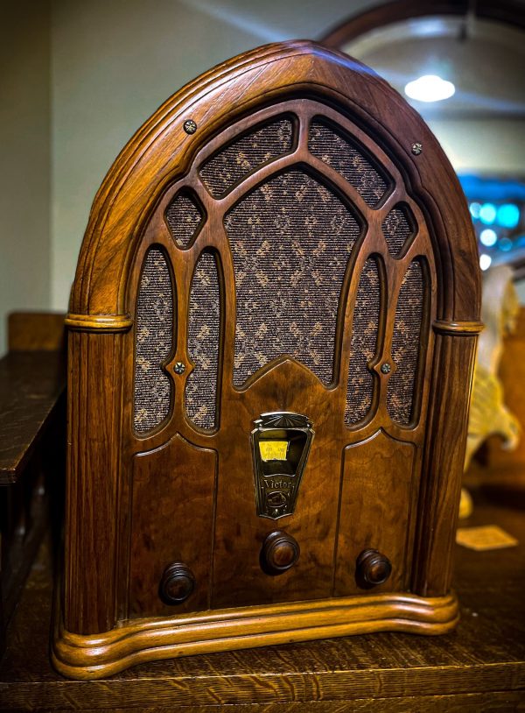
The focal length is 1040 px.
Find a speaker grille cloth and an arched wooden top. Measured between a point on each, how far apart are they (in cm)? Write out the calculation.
Speaker grille cloth: pixel (288, 271), depth ≈ 81.0 cm
Arched wooden top: pixel (220, 111), depth ≈ 75.2 cm
Difference in the image plane ≈ 12.2 cm
Depth difference = 81.0 - 75.2 = 5.8 cm
Total distance = √(difference in the image plane² + depth difference²) = √(12.2² + 5.8²) = 13.5 cm
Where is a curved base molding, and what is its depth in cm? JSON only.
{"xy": [248, 629], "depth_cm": 83.5}
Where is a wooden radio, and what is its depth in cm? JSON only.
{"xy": [267, 370], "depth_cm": 81.4}
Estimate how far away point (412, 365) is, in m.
0.85
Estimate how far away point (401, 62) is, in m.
1.24
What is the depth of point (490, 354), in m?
1.15
